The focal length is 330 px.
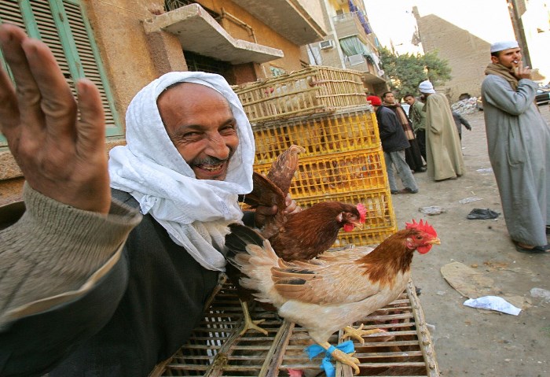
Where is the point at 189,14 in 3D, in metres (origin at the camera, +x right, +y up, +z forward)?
(-1.08, 2.21, 4.21)

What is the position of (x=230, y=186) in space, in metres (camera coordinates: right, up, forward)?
(-0.22, 0.01, 1.62)

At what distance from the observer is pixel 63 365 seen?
4.23 feet

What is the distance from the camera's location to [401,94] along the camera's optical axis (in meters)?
28.6

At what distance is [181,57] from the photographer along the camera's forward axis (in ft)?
15.7

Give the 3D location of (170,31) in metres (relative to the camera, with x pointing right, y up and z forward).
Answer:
(-1.45, 2.19, 4.61)

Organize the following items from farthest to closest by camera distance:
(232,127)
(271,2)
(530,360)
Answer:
(271,2)
(530,360)
(232,127)

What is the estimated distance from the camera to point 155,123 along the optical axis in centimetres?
147

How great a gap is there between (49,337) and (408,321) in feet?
4.52

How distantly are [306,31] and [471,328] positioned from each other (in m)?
10.2

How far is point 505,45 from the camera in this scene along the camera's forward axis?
3639 mm

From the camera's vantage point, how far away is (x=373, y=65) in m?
25.3

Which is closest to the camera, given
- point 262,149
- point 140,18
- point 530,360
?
point 530,360

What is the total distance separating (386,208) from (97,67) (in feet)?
11.5

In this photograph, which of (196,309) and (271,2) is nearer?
(196,309)

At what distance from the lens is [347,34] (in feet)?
79.8

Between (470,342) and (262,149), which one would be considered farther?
(262,149)

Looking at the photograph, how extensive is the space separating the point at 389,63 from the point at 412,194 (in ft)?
90.0

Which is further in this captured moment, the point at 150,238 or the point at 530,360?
the point at 530,360

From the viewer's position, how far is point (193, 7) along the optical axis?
424cm

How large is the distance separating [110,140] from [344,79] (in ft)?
8.94

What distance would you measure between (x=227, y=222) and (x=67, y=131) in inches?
45.0

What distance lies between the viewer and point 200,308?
1.54m
